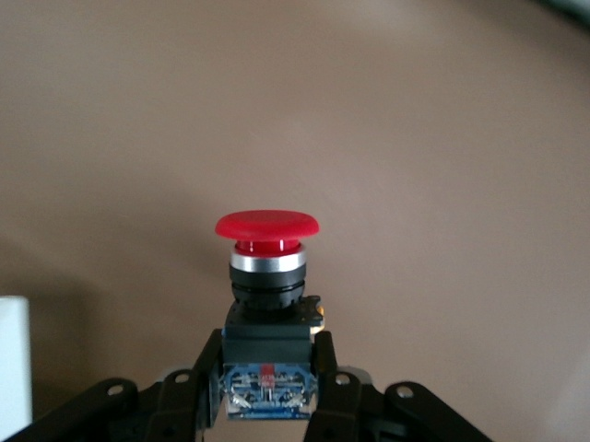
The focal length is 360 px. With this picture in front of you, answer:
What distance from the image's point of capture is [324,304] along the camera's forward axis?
383 mm

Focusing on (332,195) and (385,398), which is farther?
(332,195)

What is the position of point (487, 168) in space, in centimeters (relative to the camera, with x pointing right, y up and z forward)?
(20.5, 5.8, 38.2)

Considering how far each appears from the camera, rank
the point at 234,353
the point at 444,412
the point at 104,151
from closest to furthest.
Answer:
the point at 444,412, the point at 234,353, the point at 104,151

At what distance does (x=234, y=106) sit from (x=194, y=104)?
42mm

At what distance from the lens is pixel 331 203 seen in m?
0.381

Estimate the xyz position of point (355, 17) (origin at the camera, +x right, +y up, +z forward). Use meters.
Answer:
(0.061, 0.217, 0.374)

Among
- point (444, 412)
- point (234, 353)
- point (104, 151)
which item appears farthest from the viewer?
point (104, 151)

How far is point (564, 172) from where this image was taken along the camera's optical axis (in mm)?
382

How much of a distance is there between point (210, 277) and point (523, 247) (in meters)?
0.340

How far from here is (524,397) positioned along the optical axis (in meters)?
0.390

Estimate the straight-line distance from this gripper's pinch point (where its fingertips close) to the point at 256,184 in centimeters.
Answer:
23.9

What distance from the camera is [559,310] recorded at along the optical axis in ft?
1.271

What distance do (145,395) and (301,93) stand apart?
32.9 centimetres

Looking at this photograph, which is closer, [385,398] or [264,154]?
[385,398]

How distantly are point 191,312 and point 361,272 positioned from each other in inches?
7.39

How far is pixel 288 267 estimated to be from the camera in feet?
0.449

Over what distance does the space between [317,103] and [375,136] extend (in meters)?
0.071

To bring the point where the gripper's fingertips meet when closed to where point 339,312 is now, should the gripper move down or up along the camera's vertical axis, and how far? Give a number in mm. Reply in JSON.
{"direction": "down", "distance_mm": 37}

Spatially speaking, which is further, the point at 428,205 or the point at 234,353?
the point at 428,205

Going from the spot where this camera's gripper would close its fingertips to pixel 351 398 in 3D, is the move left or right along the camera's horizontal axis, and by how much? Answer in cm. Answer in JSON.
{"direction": "right", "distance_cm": 2.7}

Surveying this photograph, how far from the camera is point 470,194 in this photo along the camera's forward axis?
383 millimetres

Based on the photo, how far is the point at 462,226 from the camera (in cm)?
38.4

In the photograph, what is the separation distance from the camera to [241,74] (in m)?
0.374

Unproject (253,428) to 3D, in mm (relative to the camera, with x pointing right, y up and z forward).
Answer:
(-48, -224, 384)

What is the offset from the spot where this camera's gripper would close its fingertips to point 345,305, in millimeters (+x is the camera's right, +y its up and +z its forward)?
(62, -29, 220)

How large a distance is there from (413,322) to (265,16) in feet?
1.192
